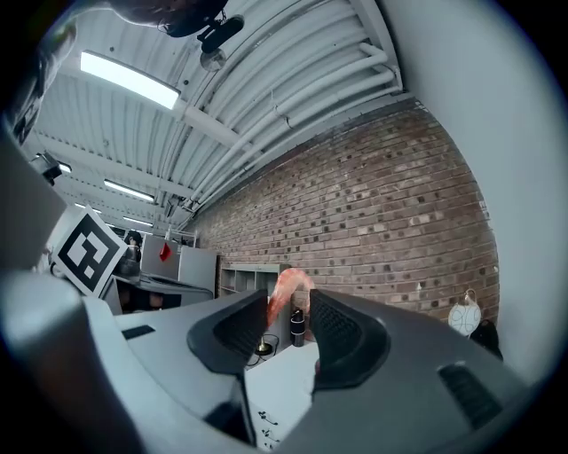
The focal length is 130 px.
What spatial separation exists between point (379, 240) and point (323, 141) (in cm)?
99.3

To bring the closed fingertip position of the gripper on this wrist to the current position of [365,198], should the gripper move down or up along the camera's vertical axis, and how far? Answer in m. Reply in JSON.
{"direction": "up", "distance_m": 0.237}

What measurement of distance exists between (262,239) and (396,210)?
111.5 cm

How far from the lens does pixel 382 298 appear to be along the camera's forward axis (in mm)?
608

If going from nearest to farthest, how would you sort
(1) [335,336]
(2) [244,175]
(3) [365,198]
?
(1) [335,336], (3) [365,198], (2) [244,175]

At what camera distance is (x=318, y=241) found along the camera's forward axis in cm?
93.8

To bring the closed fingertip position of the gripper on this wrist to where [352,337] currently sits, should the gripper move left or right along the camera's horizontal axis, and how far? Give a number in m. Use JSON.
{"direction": "right", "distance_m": 0.042}

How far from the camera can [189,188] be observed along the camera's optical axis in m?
2.46

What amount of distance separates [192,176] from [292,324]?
2756mm

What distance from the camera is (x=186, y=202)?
2.36 metres

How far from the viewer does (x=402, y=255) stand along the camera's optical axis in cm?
59.7

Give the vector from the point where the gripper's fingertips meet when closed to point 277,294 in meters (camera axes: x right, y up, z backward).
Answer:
(-0.001, -0.004, 0.001)

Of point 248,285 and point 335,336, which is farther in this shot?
point 248,285

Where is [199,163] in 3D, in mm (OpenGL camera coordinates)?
(-1443, 1030, -1857)

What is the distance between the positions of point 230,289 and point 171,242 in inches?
33.77

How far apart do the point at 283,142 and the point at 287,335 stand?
1.71m

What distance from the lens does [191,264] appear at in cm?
142.0

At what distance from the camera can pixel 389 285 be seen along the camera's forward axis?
1.976 feet

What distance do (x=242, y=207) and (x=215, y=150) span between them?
96.6 cm

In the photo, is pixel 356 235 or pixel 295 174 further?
pixel 295 174

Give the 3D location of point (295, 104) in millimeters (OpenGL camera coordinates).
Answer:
(67, 968, -848)

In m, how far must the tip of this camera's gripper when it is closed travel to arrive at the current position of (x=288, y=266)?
0.94

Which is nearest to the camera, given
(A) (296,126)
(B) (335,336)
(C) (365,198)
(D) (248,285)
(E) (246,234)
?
(B) (335,336)

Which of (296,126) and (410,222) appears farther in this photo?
(296,126)

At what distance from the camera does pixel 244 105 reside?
1118 mm

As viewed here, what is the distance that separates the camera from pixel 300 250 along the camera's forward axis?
1013mm

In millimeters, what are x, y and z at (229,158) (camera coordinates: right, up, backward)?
(-663, 780, -1373)
